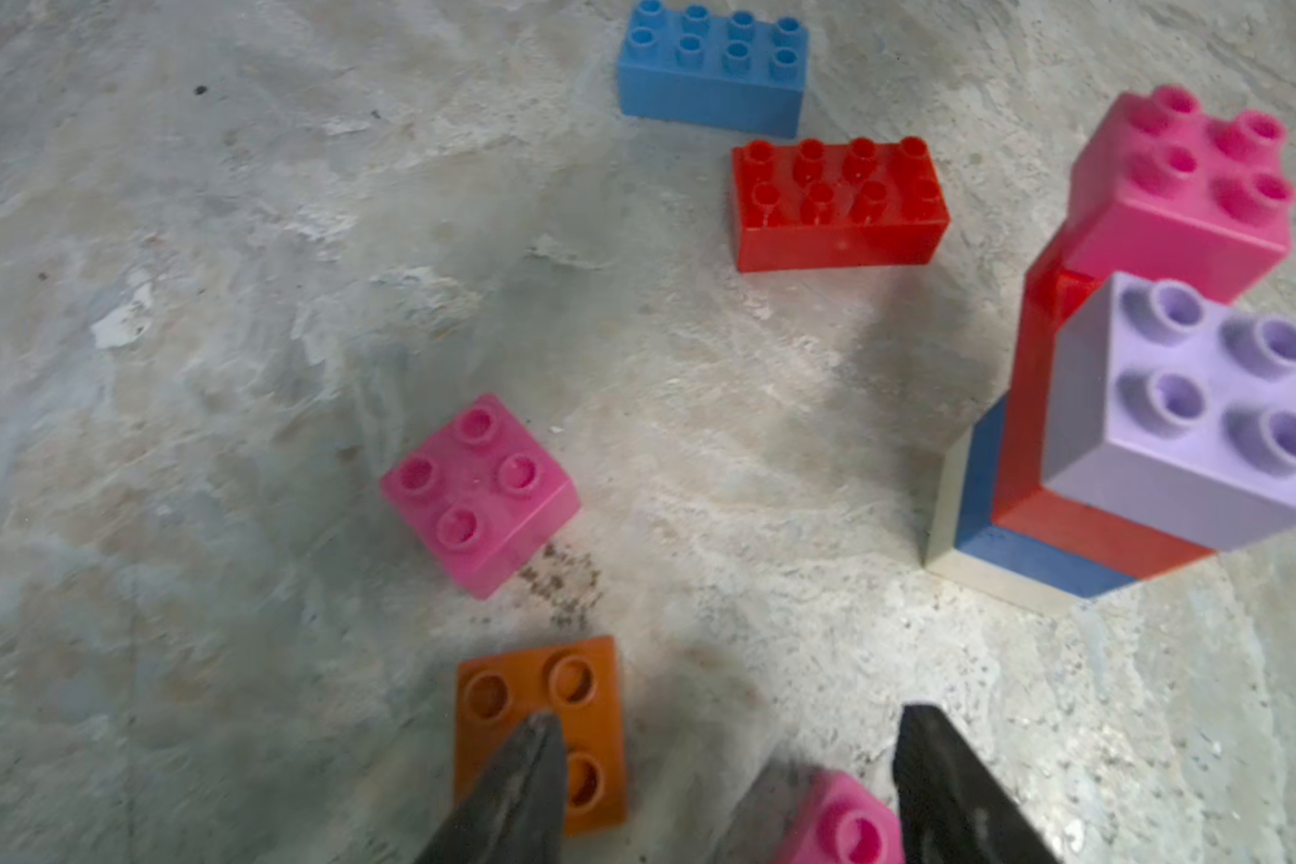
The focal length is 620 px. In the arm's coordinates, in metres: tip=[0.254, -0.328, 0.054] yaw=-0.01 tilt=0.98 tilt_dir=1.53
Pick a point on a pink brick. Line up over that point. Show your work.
Pink brick: pixel (483, 492)
Spot straight below the gripper: (718, 739)
Error right in the image ≈ -0.053 m
Error up in the image ≈ 0.045 m
Image right, in the arm's axes = (cos(yaw), sin(yaw)) = (cos(-0.01), sin(-0.01)) = (1.000, -0.010)
Image up, in the arm's axes = (-sin(yaw), cos(yaw)) = (0.010, 1.000)
Move = error right × image right + error up × image up = -0.053 × (1.000, -0.010) + 0.045 × (0.010, 1.000) = (-0.053, 0.046) m
Target = tip + move = (0.254, -0.328) + (-0.053, 0.046) = (0.201, -0.282) m
Length of the move = √((-0.053)² + 0.046²) = 0.070 m
Lined up before moving (within 0.02 m)? 0.070 ≥ 0.02, so no
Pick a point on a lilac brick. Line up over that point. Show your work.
Lilac brick: pixel (1185, 446)
Spot straight below the gripper: (718, 739)
Error right in the image ≈ 0.066 m
Error up in the image ≈ 0.034 m
Image right, in the arm's axes = (cos(yaw), sin(yaw)) = (cos(-0.01), sin(-0.01)) = (1.000, -0.010)
Image up, in the arm's axes = (-sin(yaw), cos(yaw)) = (0.010, 1.000)
Move = error right × image right + error up × image up = 0.066 × (1.000, -0.010) + 0.034 × (0.010, 1.000) = (0.066, 0.033) m
Target = tip + move = (0.254, -0.328) + (0.066, 0.033) = (0.320, -0.295) m
Length of the move = √(0.066² + 0.033²) = 0.074 m
Lined up before moving (within 0.02 m)? 0.074 ≥ 0.02, so no
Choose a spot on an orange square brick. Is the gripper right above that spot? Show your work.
Orange square brick: pixel (563, 677)
Spot straight below the gripper: (718, 739)
Error right in the image ≈ -0.031 m
Error up in the image ≈ 0.010 m
Image right, in the arm's axes = (cos(yaw), sin(yaw)) = (cos(-0.01), sin(-0.01)) = (1.000, -0.010)
Image up, in the arm's axes = (-sin(yaw), cos(yaw)) = (0.010, 1.000)
Move = error right × image right + error up × image up = -0.031 × (1.000, -0.010) + 0.010 × (0.010, 1.000) = (-0.031, 0.010) m
Target = tip + move = (0.254, -0.328) + (-0.031, 0.010) = (0.223, -0.318) m
Length of the move = √((-0.031)² + 0.010²) = 0.033 m
Lined up (within 0.02 m)? 0.033 ≥ 0.02, so no
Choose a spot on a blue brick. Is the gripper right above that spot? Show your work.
Blue brick: pixel (705, 68)
Spot straight below the gripper: (718, 739)
Error right in the image ≈ -0.006 m
Error up in the image ≈ 0.184 m
Image right, in the arm's axes = (cos(yaw), sin(yaw)) = (cos(-0.01), sin(-0.01)) = (1.000, -0.010)
Image up, in the arm's axes = (-sin(yaw), cos(yaw)) = (0.010, 1.000)
Move = error right × image right + error up × image up = -0.006 × (1.000, -0.010) + 0.184 × (0.010, 1.000) = (-0.004, 0.184) m
Target = tip + move = (0.254, -0.328) + (-0.004, 0.184) = (0.250, -0.144) m
Length of the move = √((-0.004)² + 0.184²) = 0.184 m
Lined up (within 0.02 m)? 0.184 ≥ 0.02, so no
